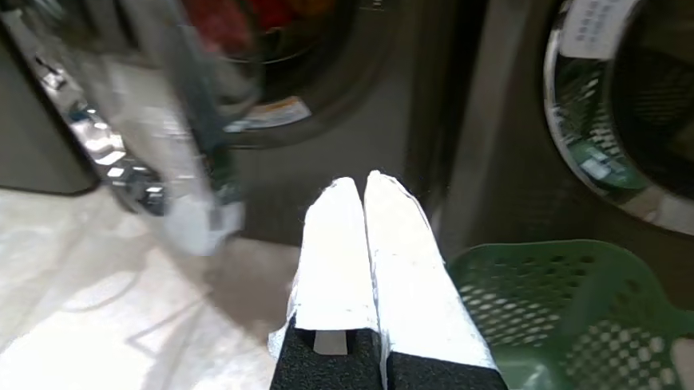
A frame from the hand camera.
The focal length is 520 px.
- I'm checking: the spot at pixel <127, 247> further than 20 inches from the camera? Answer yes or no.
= yes
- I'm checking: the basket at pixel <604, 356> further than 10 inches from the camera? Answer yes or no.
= yes
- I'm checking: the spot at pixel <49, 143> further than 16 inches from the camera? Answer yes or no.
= yes
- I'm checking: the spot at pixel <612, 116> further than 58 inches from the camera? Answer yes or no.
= no
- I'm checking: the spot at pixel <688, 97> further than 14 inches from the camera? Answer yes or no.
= yes
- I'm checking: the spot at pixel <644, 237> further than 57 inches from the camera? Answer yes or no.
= no
